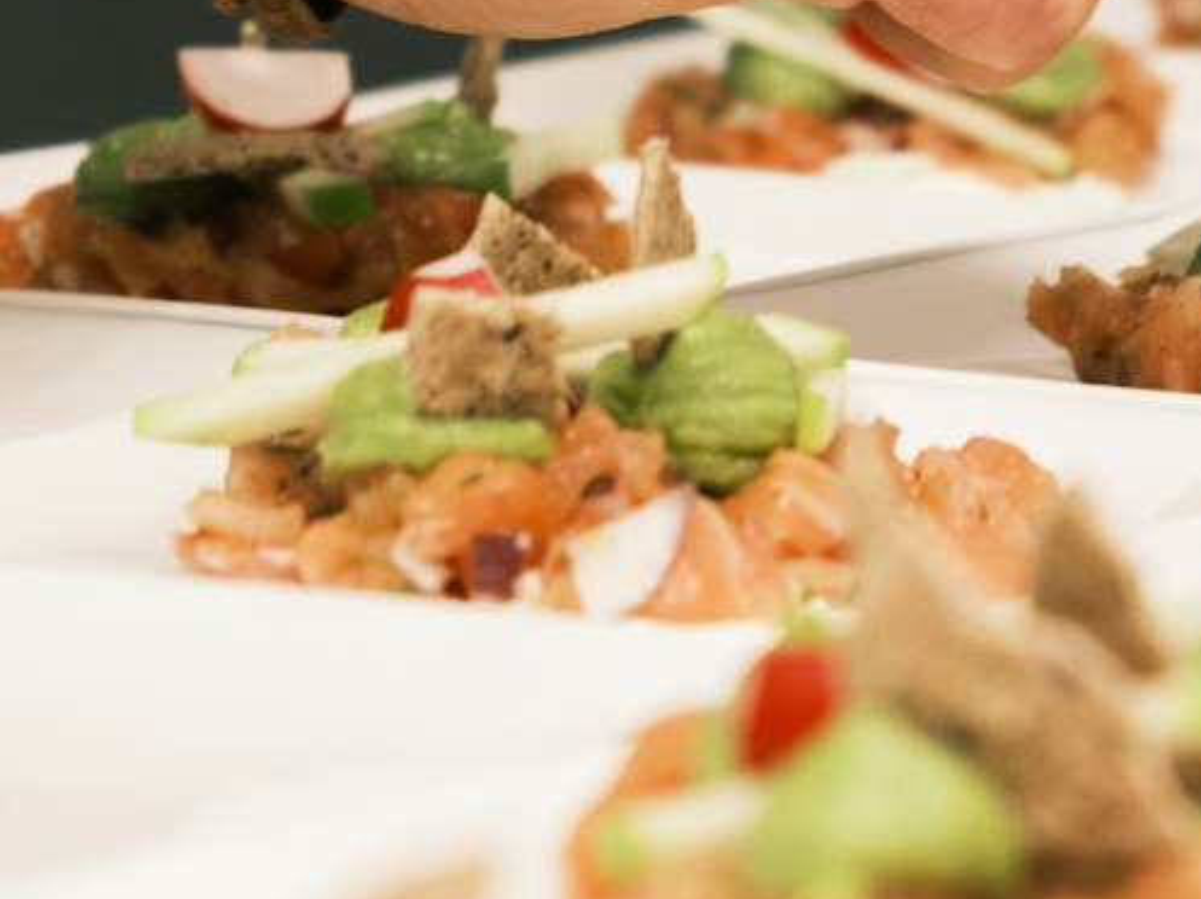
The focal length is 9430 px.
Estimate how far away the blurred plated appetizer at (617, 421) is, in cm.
103.0
